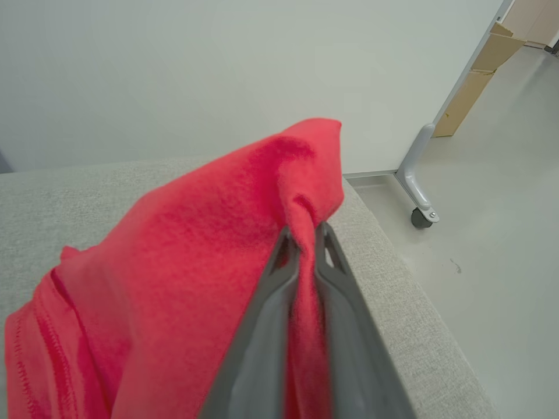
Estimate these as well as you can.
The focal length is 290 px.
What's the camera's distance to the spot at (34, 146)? 52.1 centimetres or so.
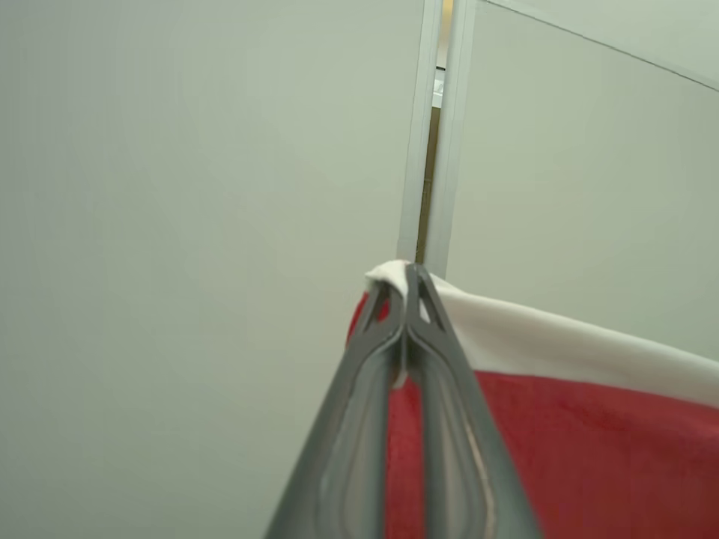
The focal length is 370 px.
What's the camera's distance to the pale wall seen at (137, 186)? 47.5 centimetres or so.
